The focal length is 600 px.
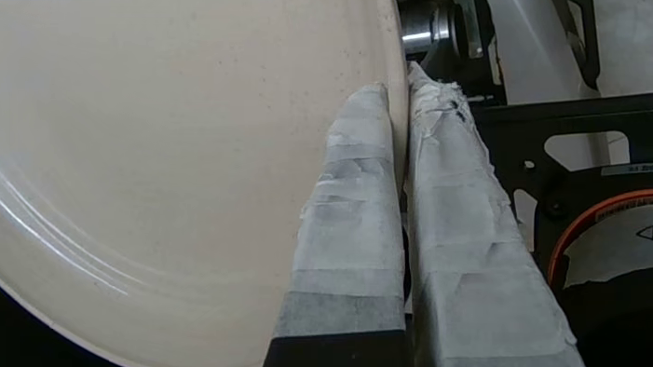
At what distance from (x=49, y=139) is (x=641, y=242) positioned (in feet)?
0.666

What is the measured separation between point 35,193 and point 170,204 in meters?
0.051

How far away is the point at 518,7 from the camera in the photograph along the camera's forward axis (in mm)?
747

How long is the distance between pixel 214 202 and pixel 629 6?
3.122ft

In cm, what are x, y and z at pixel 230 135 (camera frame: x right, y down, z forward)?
(-2.8, -1.4, 17.3)

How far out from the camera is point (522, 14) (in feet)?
2.460

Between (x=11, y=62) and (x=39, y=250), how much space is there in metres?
0.063

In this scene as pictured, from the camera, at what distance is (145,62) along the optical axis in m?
0.175

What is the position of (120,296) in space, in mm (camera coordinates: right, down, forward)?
(-68, 37, 204)

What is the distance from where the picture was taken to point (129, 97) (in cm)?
18.4

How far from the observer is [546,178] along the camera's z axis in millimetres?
258

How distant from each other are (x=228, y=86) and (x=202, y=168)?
0.030 metres

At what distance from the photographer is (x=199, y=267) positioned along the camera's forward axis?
0.195 m

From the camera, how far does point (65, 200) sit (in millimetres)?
207

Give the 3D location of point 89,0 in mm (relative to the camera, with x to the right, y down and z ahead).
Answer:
(-69, -53, 172)

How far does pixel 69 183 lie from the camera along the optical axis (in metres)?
0.204

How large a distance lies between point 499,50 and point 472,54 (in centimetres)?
3.7

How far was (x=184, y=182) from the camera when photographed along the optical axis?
0.617 feet
